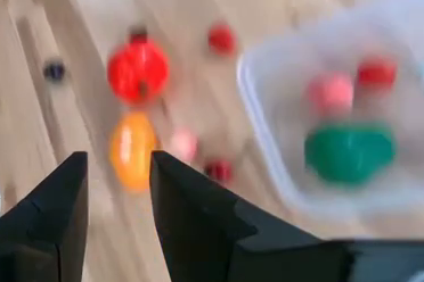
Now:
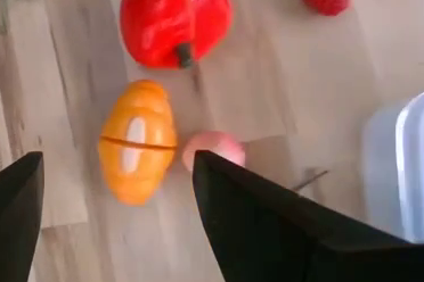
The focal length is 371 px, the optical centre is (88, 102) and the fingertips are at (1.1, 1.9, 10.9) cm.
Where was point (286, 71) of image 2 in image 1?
[214, 88]
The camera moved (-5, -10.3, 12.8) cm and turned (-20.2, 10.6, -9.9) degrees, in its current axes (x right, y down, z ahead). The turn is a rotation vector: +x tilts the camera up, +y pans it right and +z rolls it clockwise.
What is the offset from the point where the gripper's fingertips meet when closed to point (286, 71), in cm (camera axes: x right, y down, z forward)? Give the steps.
Match in image 1: (214, 88)
Lens distortion: small
Without the rotation = (214, 88) rotated by (20.2, -10.6, 9.9) degrees = (159, -29)
Disparity in x = 159 - 286 = -127 px
Pixels from centre = 159 - 88 = 71 px
Depth = (focal length * move right - pixels from centre * move ahead) / disparity = (371 * (-5) - 71 * 12.8) / (-127) = (-1855 - 908.8) / (-127) = -2763.8 / (-127) = 21.8 cm
Right of the camera = (x - centre x) * depth / focal length = (286 - 88) * 21.8 / 371 = 11.6 cm
Down from the camera = (y - centre y) * depth / focal length = (71 - 102) * 21.8 / 371 = -1.8 cm
From the fingertips = (right, down, depth) - fingertips = (11.6, -1.8, 21.8) - (1.1, 1.9, 10.9) = (10.5, -3.7, 10.9) cm
Between the fingers? no
